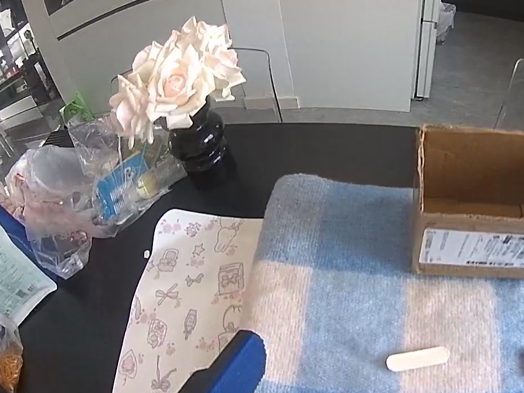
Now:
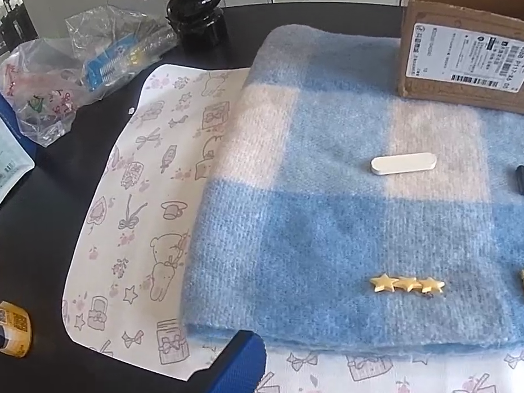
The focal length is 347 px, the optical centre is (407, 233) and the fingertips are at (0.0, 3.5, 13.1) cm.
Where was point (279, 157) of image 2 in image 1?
[297, 351]
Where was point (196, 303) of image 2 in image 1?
out of view
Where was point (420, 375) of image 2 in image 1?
out of view
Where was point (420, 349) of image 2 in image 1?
out of view
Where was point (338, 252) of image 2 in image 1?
out of view
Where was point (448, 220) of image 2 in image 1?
out of view
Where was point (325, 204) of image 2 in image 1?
out of view
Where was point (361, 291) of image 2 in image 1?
out of view
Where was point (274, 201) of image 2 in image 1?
out of view
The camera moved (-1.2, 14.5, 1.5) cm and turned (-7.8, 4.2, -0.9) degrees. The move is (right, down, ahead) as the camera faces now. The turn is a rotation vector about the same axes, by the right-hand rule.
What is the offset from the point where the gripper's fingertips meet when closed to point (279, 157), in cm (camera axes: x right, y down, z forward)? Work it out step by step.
Same point in image 1: (297, 351)
Lens distortion: too large to triangulate
Depth by eye ≈ 30.9 cm
Right of the camera ≈ -12.3 cm
Down from the camera ≈ -7.3 cm
From the fingertips = (right, down, depth) - fingertips = (-12.3, -7.3, 30.9) - (0.0, 3.5, 13.1) = (-12.3, -10.8, 17.8) cm
If I closed now, would that point be between the fingertips? no
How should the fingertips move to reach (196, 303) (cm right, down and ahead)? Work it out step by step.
Same point in image 1: out of view, so can't triangulate
Depth by eye ≈ 23.0 cm
Right of the camera ≈ -16.5 cm
Down from the camera ≈ 5.5 cm
From the fingertips = (right, down, depth) - fingertips = (-16.5, 5.5, 23.0) - (0.0, 3.5, 13.1) = (-16.5, 2.0, 9.9) cm
If I closed now, would that point be between the fingertips? no
